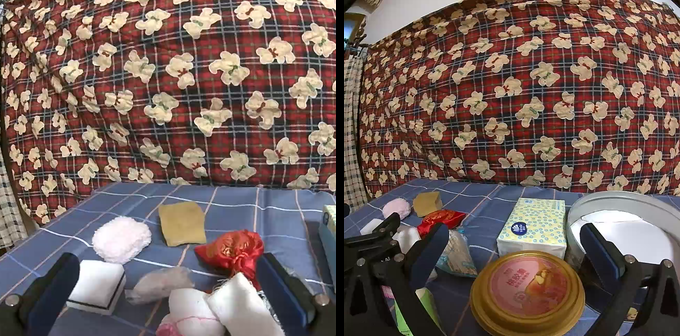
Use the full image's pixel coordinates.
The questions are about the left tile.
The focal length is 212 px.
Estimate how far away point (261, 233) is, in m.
0.291
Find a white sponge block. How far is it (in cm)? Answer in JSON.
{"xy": [98, 285], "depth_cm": 19.6}
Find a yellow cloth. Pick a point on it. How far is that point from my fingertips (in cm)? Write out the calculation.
Where the fingertips would meet: at (166, 249), depth ~ 13.1 cm
Yellow cloth: at (181, 222), depth ~ 27.7 cm
Ahead = object depth - fingertip depth = 27.7 - 13.1 = 14.6 cm
Right of the fingertips ~ 2.0 cm
Down from the fingertips ~ 0.3 cm
Straight-line distance = sqrt(ahead**2 + right**2 + down**2) = sqrt(14.6**2 + 2.0**2 + 0.3**2) = 14.7 cm
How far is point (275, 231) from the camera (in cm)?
28.9
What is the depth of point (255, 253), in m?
0.192
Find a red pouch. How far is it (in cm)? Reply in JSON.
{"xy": [231, 251], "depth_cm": 20.1}
